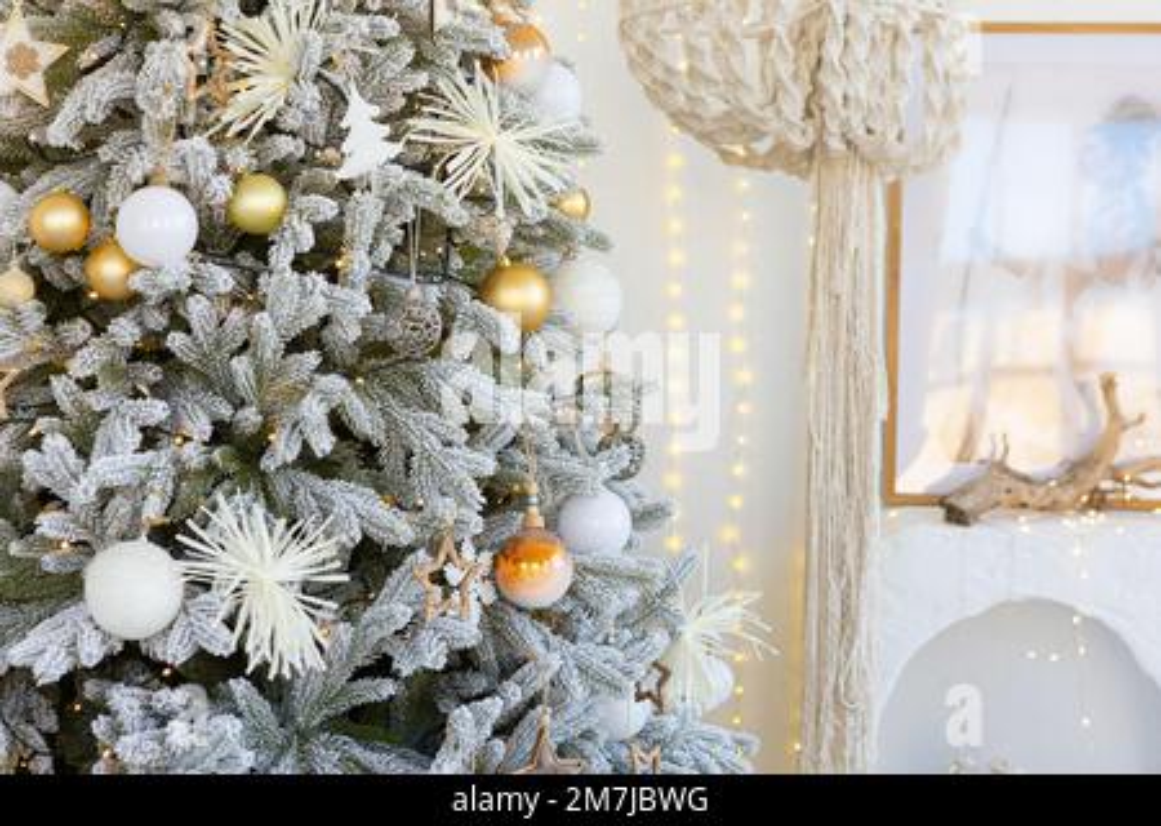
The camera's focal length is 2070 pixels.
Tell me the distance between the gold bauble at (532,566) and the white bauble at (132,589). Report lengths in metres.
About 0.37 meters
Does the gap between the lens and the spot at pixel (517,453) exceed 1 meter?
Yes
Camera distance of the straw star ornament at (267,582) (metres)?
About 1.80 meters
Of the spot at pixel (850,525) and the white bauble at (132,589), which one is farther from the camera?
The spot at pixel (850,525)
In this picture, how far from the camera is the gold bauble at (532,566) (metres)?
About 1.91 meters
